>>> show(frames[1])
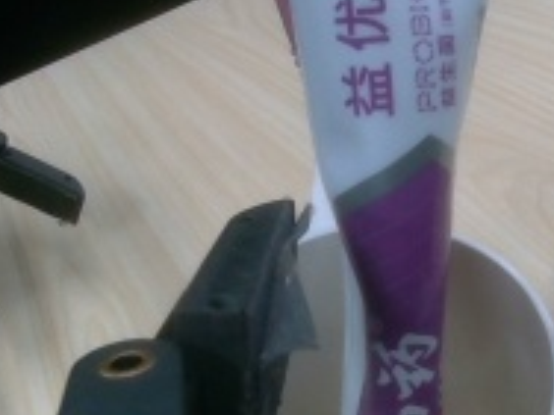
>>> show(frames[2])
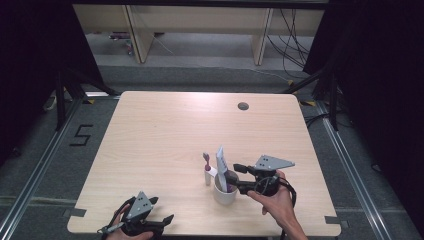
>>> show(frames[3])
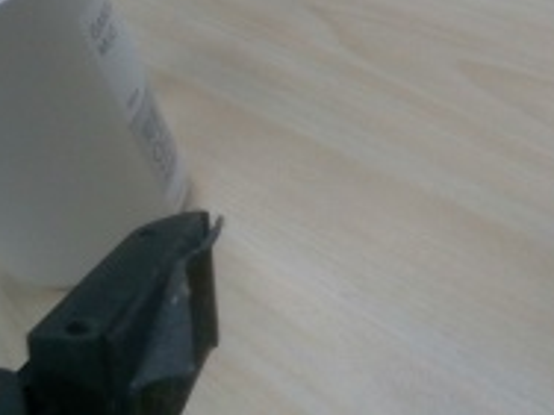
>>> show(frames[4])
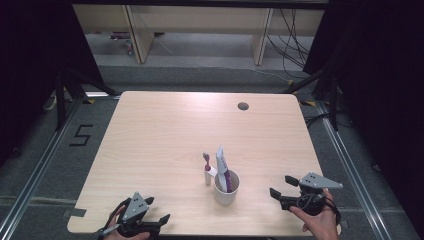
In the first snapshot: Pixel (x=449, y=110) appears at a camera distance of 103 mm.
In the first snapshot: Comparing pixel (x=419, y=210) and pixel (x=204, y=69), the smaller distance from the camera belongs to pixel (x=419, y=210).
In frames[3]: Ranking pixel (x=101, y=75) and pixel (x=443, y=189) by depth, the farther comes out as pixel (x=443, y=189).
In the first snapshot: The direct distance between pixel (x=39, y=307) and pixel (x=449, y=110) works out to 255 mm.
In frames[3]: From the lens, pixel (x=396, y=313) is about 186 mm away.
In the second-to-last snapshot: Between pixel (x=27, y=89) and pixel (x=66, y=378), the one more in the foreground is pixel (x=66, y=378).
